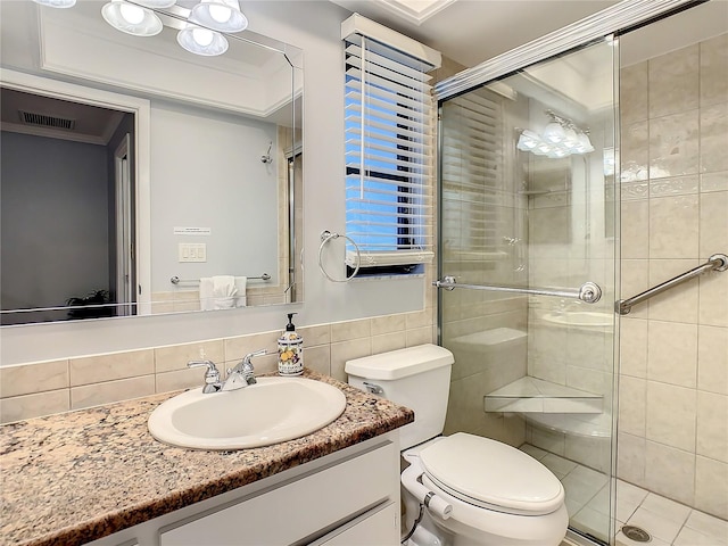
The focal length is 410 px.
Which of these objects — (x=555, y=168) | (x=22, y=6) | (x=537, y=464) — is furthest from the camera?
(x=555, y=168)

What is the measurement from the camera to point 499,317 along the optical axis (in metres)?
1.99

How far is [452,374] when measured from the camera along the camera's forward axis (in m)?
1.97

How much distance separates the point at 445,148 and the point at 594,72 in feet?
2.24

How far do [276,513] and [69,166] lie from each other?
1005 mm

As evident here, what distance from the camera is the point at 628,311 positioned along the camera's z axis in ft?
7.13

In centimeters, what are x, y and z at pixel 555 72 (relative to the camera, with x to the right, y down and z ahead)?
(76, -80, 162)

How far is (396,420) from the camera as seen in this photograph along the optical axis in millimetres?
1045

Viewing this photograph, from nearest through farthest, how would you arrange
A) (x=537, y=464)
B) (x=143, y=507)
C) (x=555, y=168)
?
(x=143, y=507) → (x=537, y=464) → (x=555, y=168)

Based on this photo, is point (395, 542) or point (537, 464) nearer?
point (395, 542)

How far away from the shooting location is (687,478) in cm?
198

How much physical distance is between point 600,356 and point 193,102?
1.75 metres

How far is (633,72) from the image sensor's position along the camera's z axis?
2133mm

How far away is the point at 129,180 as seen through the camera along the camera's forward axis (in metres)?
1.16

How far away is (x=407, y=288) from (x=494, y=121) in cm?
88

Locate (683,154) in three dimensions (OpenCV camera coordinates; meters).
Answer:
(1.54, -0.57, 1.96)

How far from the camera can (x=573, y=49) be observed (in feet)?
4.99

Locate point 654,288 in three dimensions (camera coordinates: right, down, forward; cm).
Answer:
(145, 8, 203)

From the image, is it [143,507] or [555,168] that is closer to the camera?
[143,507]

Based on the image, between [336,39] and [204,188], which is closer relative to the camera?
[204,188]

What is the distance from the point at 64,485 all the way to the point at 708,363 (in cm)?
246

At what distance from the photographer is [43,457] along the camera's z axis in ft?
2.73

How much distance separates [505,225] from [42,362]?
179cm
